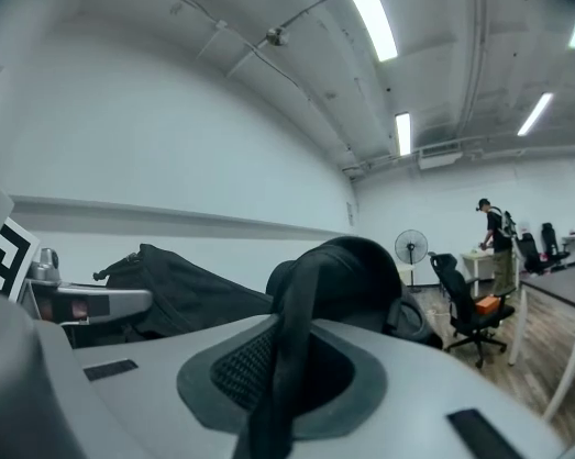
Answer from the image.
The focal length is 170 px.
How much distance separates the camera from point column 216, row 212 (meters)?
From the viewpoint of this photo, point column 216, row 212 is 1.17 m away.
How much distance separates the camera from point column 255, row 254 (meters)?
From the viewpoint of this photo, point column 255, row 254 is 1.56 m away.
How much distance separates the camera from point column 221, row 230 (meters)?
From the viewpoint of this photo, point column 221, row 230 is 1.31 m away.
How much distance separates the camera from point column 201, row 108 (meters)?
From the viewpoint of this photo, point column 201, row 108 is 1.14 m away.
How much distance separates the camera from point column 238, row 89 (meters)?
From the viewpoint of this photo, point column 238, row 89 is 1.48 m away.
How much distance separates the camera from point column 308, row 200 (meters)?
From the viewpoint of this photo, point column 308, row 200 is 2.25 m away.
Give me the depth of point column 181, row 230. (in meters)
The range from the camera to point column 181, row 230 is 1.06 m.
